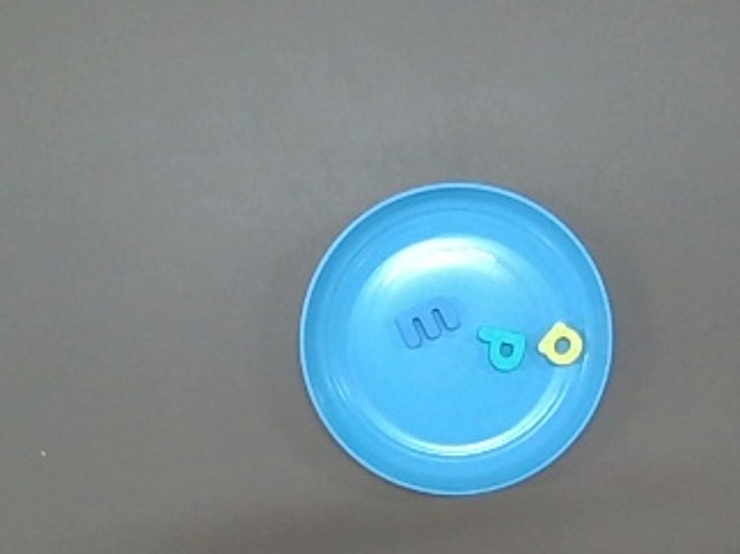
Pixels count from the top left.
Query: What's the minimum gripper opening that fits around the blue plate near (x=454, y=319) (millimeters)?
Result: About 197 mm.
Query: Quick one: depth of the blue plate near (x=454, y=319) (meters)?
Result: 0.576 m or so.
